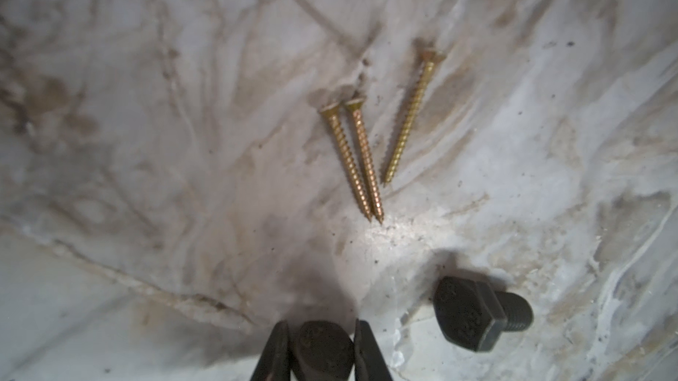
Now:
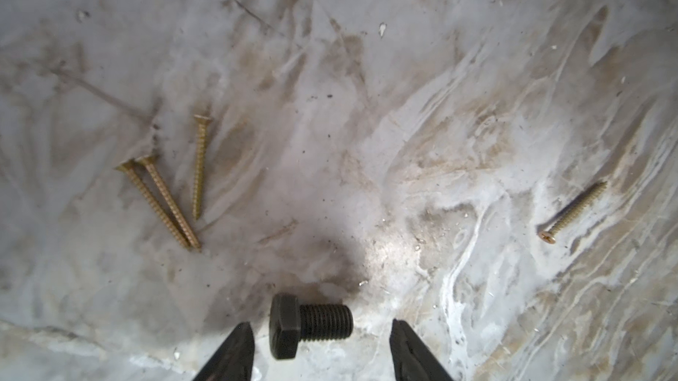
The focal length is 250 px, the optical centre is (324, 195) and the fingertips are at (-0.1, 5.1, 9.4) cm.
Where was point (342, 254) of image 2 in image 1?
[522, 238]
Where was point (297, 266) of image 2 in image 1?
[472, 247]
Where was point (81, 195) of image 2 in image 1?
[261, 143]
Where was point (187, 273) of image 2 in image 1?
[358, 246]
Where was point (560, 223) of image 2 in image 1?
out of view
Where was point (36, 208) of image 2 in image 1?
[207, 153]
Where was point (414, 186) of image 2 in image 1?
[620, 166]
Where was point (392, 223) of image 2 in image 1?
[583, 207]
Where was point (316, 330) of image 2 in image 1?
[511, 322]
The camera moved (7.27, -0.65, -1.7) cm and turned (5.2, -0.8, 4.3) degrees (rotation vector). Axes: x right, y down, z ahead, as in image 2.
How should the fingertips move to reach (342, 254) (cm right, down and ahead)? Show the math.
Match in image 1: (522, 238)
Lens distortion: small
Corrected for the turn = (522, 238) rotated by (-5.2, 0.8, -4.3) degrees = (535, 247)
Disparity in x = 535 - 342 = 193 px
Pixels from centre = 535 - 324 = 211 px
Depth = (focal length * move right - pixels from centre * move ahead) / disparity = (250 * 7.27 - 211 * (-1.7)) / 193 = (1817.5 - (-358.7)) / 193 = 2176.2 / 193 = 11.3 cm
Right of the camera ≈ 0.8 cm
Down from the camera ≈ 2.5 cm
From the fingertips = (right, down, depth) - fingertips = (0.8, 2.5, 11.3) - (-0.1, 5.1, 9.4) = (0.9, -2.6, 1.9) cm
Between the fingers? no
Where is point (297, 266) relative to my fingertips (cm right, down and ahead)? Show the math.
Match in image 1: (472, 247)
Lens distortion: small
Corrected for the turn = (472, 247) rotated by (-5.2, 0.8, -4.3) degrees = (484, 260)
Disparity in x = 484 - 297 = 187 px
Pixels from centre = 484 - 324 = 160 px
Depth = (focal length * move right - pixels from centre * move ahead) / disparity = (250 * 7.27 - 160 * (-1.7)) / 187 = (1817.5 - (-272)) / 187 = 2089.5 / 187 = 11.2 cm
Right of the camera ≈ -1.2 cm
Down from the camera ≈ 3.0 cm
From the fingertips = (right, down, depth) - fingertips = (-1.2, 3.0, 11.2) - (-0.1, 5.1, 9.4) = (-1.1, -2.1, 1.8) cm
Between the fingers? no
